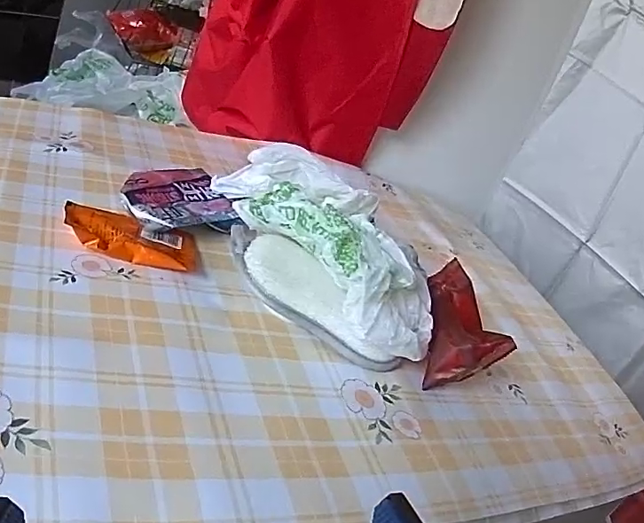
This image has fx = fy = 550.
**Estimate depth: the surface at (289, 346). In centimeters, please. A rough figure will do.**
~41 centimetres.

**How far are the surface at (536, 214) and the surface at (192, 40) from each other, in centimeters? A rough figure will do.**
~99 centimetres.

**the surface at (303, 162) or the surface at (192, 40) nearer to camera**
The surface at (303, 162).

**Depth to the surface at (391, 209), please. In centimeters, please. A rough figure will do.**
~79 centimetres.

